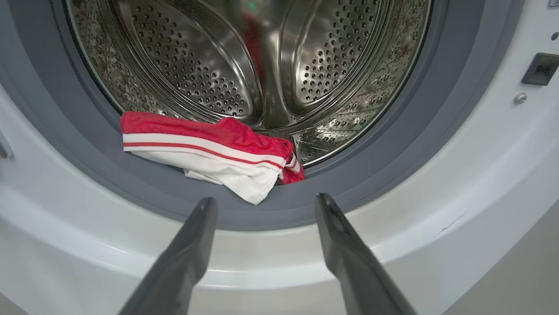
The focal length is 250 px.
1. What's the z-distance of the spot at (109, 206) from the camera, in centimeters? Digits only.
20.4
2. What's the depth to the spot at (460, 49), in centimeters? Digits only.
16.3
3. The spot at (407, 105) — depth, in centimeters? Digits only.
21.4
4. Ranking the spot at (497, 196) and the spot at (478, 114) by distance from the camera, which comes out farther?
spot at (497, 196)
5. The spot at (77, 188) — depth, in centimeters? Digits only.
19.0
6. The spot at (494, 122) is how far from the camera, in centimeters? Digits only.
18.9
